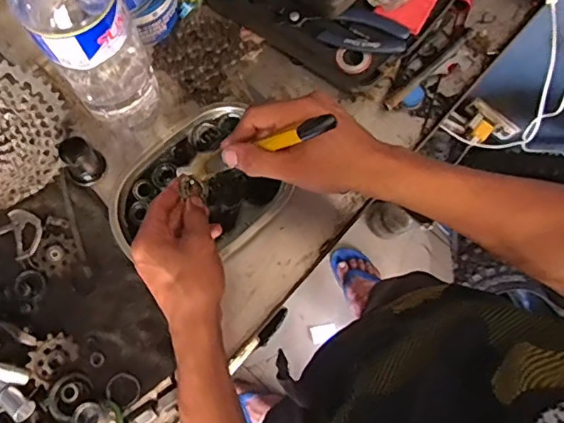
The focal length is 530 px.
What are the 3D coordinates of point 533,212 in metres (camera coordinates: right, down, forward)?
(0.190, -0.002, 0.425)

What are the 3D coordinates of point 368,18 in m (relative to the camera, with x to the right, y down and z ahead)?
(0.098, -0.224, 0.600)

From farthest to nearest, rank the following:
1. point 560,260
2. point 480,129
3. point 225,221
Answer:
point 480,129 → point 225,221 → point 560,260

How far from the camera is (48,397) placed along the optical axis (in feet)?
1.797

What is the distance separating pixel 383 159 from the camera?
17.45 inches

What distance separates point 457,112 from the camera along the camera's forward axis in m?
1.239

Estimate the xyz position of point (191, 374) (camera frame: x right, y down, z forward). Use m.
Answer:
(-0.074, 0.128, 0.428)

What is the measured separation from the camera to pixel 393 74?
2.131 feet

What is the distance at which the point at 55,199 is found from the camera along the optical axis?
60.2cm

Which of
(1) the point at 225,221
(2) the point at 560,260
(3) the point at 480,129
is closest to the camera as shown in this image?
(2) the point at 560,260

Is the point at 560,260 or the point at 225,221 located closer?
the point at 560,260

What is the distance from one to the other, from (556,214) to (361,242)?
3.380 feet

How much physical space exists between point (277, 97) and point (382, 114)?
130 mm

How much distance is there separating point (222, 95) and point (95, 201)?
201 millimetres

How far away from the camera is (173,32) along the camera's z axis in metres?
0.645

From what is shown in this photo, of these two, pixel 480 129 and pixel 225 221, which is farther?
pixel 480 129

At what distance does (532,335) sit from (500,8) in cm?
44.3

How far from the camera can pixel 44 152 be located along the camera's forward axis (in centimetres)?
56.5

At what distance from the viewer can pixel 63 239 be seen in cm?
59.6

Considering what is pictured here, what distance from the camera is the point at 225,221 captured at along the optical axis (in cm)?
60.9

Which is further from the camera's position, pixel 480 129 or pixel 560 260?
pixel 480 129

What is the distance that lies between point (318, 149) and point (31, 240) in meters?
0.360

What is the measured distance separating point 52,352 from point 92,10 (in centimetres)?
35.4
